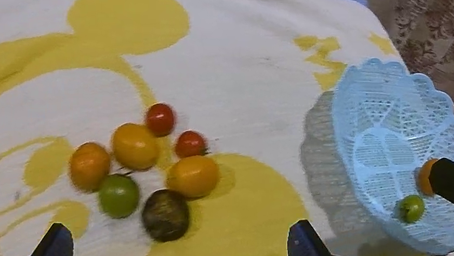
- Fingers open to 2 cm. Is the green fruit at pixel 118,191 narrow enough for them?
1) Yes 2) No
- 2
- Across the image, toward the blue lattice basket at pixel 392,120, which way does the green fruit at pixel 118,191 need to go? Left or right?
1) left 2) right
- 2
- The green fruit at pixel 118,191 is the goal: which vertical direction on screen gets the blue lattice basket at pixel 392,120 there?
1) up 2) down
- 2
